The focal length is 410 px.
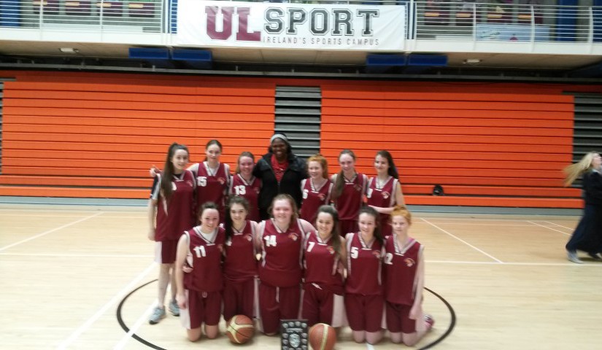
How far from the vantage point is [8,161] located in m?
11.0

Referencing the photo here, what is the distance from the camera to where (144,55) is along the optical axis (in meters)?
10.1

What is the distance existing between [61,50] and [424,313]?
10541mm

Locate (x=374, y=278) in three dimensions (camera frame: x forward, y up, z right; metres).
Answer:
(3.30, -0.82, 0.59)

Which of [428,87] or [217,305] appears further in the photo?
[428,87]

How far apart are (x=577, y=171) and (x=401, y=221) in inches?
164

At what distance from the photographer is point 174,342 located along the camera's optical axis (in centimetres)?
329

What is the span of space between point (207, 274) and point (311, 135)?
8444 mm

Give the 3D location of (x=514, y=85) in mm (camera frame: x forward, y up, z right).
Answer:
(11383, 2458, 5858)

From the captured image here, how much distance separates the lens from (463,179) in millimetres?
11195

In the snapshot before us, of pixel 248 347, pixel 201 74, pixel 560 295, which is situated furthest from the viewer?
pixel 201 74

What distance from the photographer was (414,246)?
335 cm

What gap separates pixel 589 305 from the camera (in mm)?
4398

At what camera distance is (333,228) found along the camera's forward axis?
330 centimetres

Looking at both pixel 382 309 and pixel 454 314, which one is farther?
pixel 454 314

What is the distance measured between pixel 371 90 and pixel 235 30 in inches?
158

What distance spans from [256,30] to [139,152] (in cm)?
459

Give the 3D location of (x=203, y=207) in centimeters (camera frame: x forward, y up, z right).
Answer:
(334, -26, -78)

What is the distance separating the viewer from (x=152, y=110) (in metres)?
11.2

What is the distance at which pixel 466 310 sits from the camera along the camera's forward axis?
416 centimetres

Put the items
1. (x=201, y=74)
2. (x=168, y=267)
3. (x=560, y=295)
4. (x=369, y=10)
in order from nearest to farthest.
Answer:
(x=168, y=267) → (x=560, y=295) → (x=369, y=10) → (x=201, y=74)

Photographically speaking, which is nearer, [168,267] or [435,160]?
[168,267]

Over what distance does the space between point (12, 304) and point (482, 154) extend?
10758 millimetres
